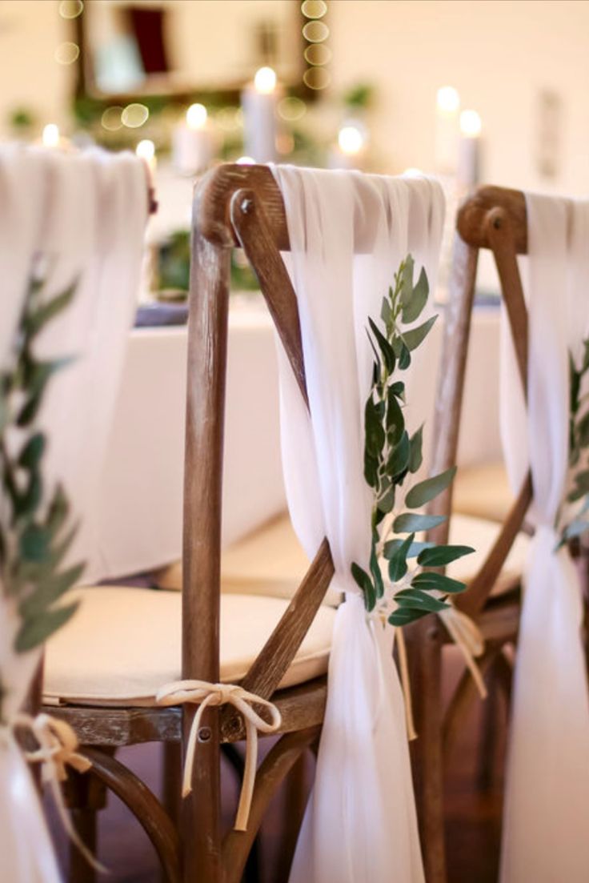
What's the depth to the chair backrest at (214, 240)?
about 1.493 m
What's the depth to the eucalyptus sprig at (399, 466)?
about 1.595 m
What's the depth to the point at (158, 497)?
about 1.776 m
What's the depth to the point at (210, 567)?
about 1.507 m
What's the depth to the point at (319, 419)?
about 1.562 m
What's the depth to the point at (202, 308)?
about 1.496 m
